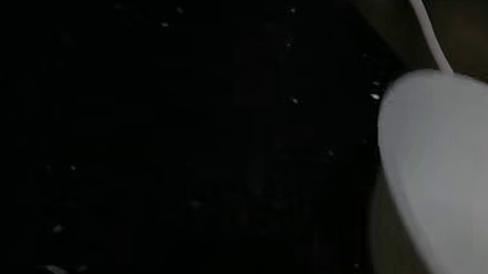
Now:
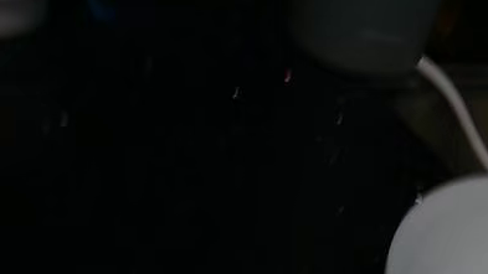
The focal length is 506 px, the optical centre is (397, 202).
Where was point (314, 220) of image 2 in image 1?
[265, 115]
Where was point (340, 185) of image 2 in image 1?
[293, 80]
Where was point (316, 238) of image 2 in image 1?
[266, 134]
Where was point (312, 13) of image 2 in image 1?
out of view
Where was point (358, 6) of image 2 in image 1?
out of view
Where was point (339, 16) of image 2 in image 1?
out of view
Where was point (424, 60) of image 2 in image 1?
out of view
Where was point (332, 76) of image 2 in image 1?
out of view
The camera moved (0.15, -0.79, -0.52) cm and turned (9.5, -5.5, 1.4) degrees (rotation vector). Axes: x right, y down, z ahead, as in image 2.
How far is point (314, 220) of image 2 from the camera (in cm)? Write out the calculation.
Same point in image 1: (265, 115)
Lens distortion: small
Without the rotation = (265, 115) rotated by (-9.5, 5.5, -1.4) degrees = (316, 203)
Shift in y = 203 − 220 = -17 px
Pixels from centre = 203 − 202 = 1 px
Depth = (focal length × move down − pixels from centre × move ahead) ÷ shift = (506 × (-0.79) − 1 × (-0.52)) ÷ (-17) = (-399.74 − (-0.52)) ÷ (-17) = -399.22 ÷ (-17) = 23.5 cm
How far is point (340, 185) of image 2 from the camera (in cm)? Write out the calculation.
Same point in image 1: (293, 80)
Lens distortion: small
Without the rotation = (293, 80) rotated by (-9.5, 5.5, -1.4) degrees = (343, 169)
Shift in y = 169 − 185 = -16 px
Pixels from centre = 169 − 202 = -33 px
Depth = (focal length × move down − pixels from centre × move ahead) ÷ shift = (506 × (-0.79) − (-33) × (-0.52)) ÷ (-16) = (-399.74 − 17.16) ÷ (-16) = -416.9 ÷ (-16) = 26.1 cm
